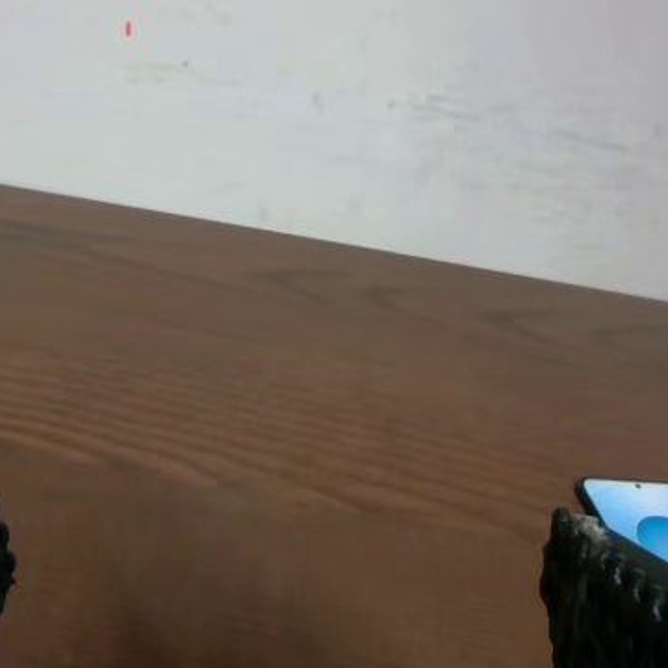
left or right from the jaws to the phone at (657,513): right
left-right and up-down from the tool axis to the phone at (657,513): right 21 centimeters / down 17 centimeters
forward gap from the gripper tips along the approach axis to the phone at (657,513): 19 centimeters
